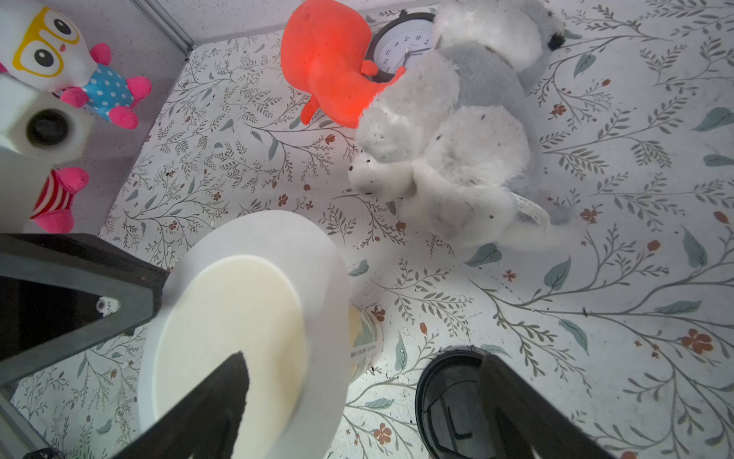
Query: Of the two ends of the x-interval covering the black round lid located at (449,415) and the orange plush located at (327,34), which, left or right, is set by the orange plush located at (327,34)?
Result: left
Query: Approaching the orange plush located at (327,34) to sweep it apart from the black round lid located at (449,415): come at it from the right or left, in camera terms?
Result: right
Query: If someone said the black round lid located at (449,415) is nearer the camera than the orange plush located at (327,34), would they be right or wrong?
Result: right
Query: If the black round lid located at (449,415) were moved to exactly where the orange plush located at (327,34) is, would it look bigger in the photo?
Result: no
